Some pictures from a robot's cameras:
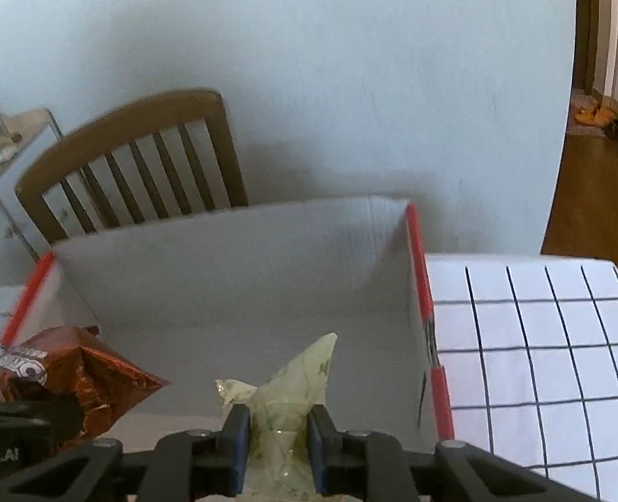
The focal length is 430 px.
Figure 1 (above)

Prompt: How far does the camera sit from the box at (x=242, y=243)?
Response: In camera coordinates, the box at (x=242, y=243) has a depth of 302 mm.

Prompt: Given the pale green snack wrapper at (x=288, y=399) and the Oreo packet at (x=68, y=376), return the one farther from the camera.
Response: Of the pale green snack wrapper at (x=288, y=399) and the Oreo packet at (x=68, y=376), the more remote from the camera is the Oreo packet.

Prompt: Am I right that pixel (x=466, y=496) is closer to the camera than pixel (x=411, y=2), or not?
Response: yes

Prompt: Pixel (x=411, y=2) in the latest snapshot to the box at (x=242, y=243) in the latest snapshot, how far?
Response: A string stretched from pixel (x=411, y=2) in the latest snapshot to the box at (x=242, y=243) in the latest snapshot would measure 764 mm.

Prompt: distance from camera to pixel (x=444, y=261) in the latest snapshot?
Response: The distance between the lens and pixel (x=444, y=261) in the latest snapshot is 374 mm.

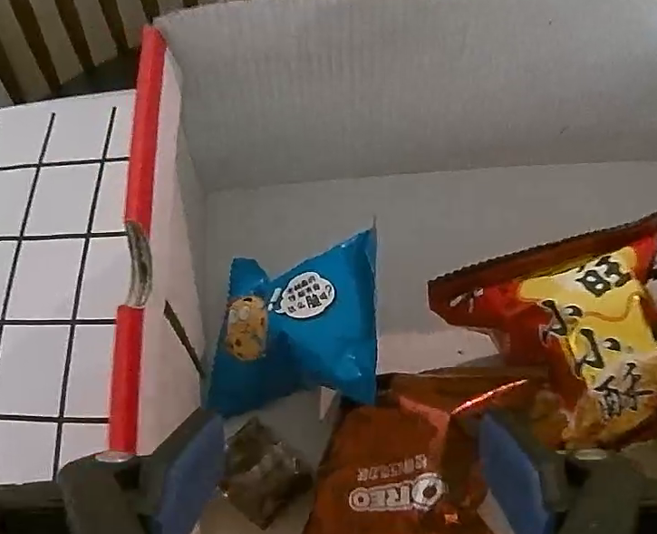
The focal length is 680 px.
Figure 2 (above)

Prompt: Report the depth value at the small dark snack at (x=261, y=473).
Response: Looking through the camera, the small dark snack at (x=261, y=473) is about 241 mm away.

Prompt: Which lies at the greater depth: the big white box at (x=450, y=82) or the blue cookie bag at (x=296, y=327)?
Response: Between the big white box at (x=450, y=82) and the blue cookie bag at (x=296, y=327), the one lying at greater depth is the big white box.

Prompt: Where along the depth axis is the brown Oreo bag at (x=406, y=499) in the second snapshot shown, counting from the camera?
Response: The brown Oreo bag at (x=406, y=499) in the second snapshot shown is at a depth of 209 mm.

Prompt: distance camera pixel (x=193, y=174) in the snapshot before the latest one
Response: By my estimate, pixel (x=193, y=174) in the snapshot before the latest one is 915 mm from the camera.

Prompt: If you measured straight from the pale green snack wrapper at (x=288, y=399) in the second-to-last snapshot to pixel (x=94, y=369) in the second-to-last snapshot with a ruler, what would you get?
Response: A straight line from the pale green snack wrapper at (x=288, y=399) in the second-to-last snapshot to pixel (x=94, y=369) in the second-to-last snapshot would be 105 mm long.

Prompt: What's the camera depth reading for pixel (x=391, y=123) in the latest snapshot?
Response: The z-distance from the camera to pixel (x=391, y=123) in the latest snapshot is 304 mm.

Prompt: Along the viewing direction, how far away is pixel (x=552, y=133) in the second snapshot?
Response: Pixel (x=552, y=133) in the second snapshot appears at a camera distance of 316 mm.

